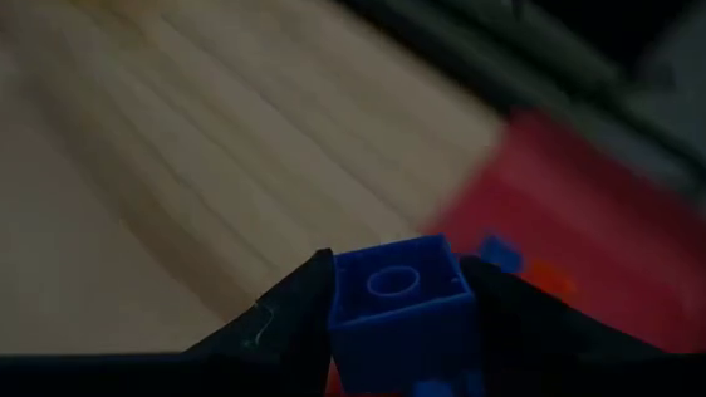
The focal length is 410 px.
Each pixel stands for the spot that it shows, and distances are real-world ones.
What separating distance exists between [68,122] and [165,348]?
0.684 ft

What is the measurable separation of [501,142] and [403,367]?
0.966 ft

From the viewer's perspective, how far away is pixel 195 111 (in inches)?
13.72

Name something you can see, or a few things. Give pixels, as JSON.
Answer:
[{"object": "small blue studded brick", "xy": [401, 309]}]

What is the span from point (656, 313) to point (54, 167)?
1.507 feet

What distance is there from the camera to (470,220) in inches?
12.26

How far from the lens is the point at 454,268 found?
0.10 m

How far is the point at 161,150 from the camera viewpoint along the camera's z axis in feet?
1.08

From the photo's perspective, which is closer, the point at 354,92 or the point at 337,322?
the point at 337,322

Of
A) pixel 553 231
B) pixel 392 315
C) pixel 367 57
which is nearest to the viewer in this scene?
pixel 392 315

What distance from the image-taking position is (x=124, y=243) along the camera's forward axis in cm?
29.5

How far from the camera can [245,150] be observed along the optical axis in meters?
0.33

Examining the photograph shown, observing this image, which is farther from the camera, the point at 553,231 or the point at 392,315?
the point at 553,231

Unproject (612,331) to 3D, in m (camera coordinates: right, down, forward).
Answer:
(0.042, 0.022, 0.065)

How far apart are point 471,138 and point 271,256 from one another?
0.19 meters

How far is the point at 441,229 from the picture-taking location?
308 millimetres

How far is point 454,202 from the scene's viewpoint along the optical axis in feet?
1.04

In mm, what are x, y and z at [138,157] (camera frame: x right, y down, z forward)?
(-169, -32, 327)
